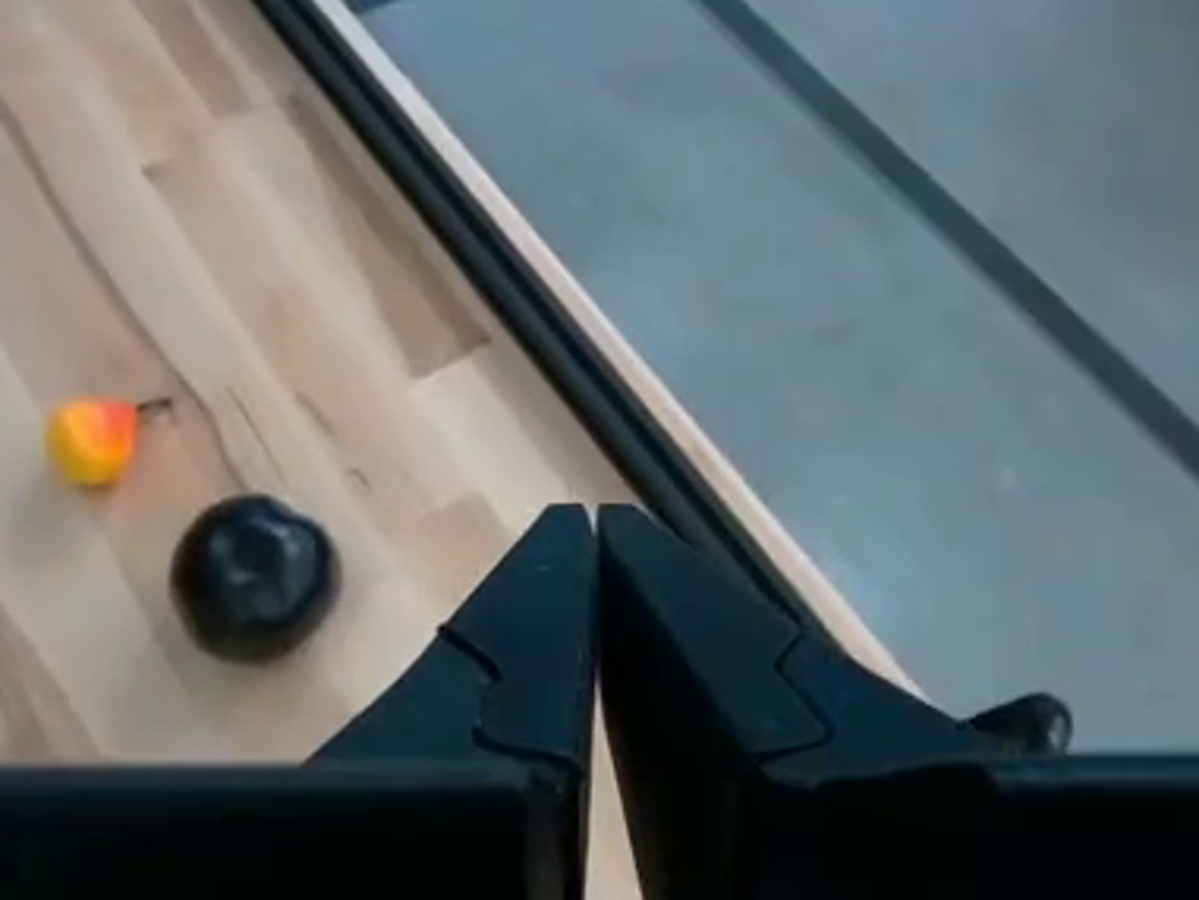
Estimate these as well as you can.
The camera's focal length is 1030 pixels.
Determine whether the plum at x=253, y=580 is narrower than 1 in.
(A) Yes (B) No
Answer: (B)
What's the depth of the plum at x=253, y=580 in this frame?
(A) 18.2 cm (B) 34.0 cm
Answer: (B)
